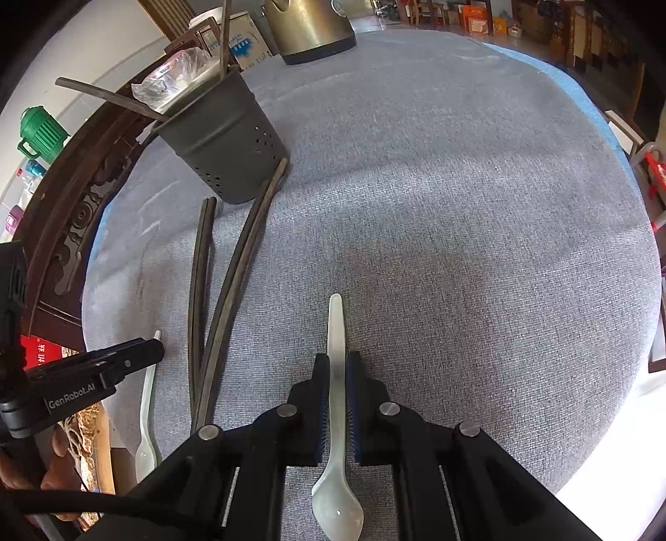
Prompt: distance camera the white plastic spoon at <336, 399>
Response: Approximately 12.5 cm.

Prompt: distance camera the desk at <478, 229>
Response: Approximately 13.4 cm.

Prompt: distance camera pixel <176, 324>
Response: Approximately 17.4 cm.

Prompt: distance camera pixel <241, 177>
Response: Approximately 17.5 cm.

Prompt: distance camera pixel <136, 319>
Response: Approximately 19.5 cm.

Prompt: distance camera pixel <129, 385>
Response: Approximately 17.2 cm.

